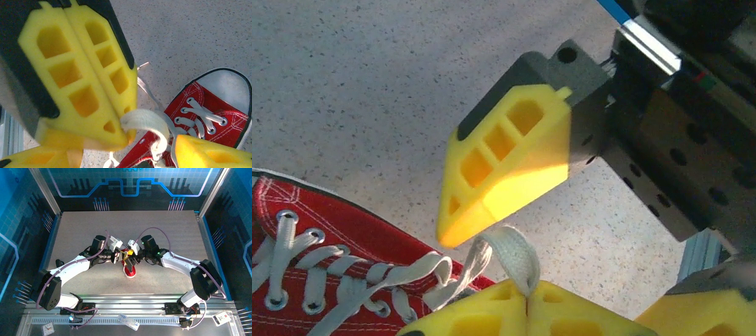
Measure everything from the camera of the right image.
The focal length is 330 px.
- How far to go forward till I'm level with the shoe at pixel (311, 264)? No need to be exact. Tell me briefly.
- I'd say 5 centimetres.
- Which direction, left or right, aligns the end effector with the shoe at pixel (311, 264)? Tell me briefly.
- Going by the photo, left.
